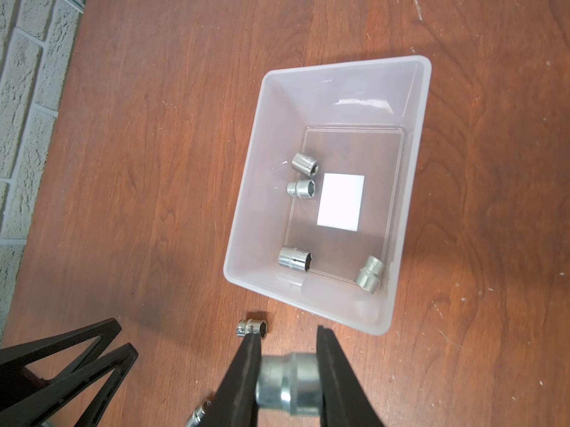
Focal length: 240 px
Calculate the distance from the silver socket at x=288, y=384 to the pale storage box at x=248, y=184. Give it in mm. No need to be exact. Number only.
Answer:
130
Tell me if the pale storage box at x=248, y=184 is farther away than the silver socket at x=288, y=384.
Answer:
yes
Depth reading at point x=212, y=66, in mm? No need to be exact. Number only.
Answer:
320
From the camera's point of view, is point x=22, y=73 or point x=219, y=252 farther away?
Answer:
point x=22, y=73
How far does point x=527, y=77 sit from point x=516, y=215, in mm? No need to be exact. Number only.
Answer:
94
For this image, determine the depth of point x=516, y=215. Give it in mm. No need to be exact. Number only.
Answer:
161
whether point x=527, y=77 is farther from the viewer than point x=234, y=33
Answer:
no
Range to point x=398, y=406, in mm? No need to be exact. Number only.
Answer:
176
